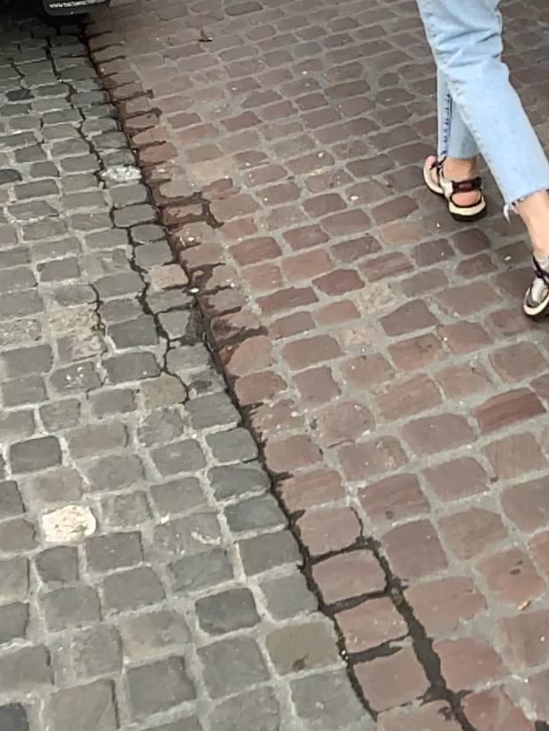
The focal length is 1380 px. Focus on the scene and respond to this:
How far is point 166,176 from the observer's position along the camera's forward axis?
10.8ft

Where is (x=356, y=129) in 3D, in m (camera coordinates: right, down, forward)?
(0.20, -0.57, 3.34)

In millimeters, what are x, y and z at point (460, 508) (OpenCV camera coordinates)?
(293, 223, 2214)

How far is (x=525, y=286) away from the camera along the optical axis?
262 cm

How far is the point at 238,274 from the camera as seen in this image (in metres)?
2.88

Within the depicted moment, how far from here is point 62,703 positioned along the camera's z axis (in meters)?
1.97

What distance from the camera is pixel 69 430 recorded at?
2.50m

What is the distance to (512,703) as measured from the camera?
189 centimetres

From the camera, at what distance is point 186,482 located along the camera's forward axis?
2.35 metres

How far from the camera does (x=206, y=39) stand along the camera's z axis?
3.94 m

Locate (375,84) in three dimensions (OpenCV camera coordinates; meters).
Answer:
(0.26, -0.73, 3.54)

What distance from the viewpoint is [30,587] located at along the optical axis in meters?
2.17
